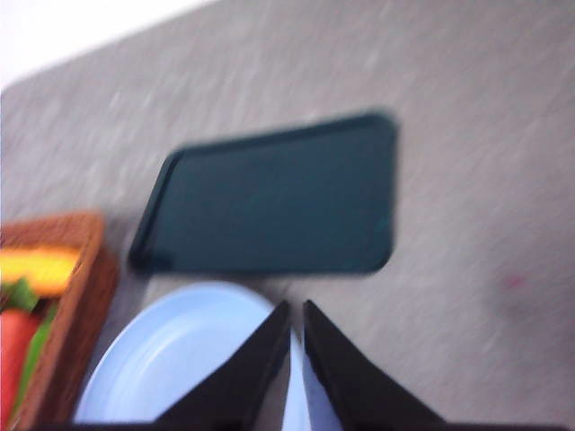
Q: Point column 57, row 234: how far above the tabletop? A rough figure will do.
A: 5 centimeters
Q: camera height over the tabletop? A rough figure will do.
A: 27 centimeters
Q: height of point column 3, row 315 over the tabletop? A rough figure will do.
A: 5 centimeters
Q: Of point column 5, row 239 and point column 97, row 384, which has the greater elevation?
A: Point column 5, row 239
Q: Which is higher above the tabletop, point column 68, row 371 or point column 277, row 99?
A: Point column 68, row 371
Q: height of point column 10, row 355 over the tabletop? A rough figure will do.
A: 4 centimeters
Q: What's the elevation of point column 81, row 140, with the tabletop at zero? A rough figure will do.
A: 0 centimeters
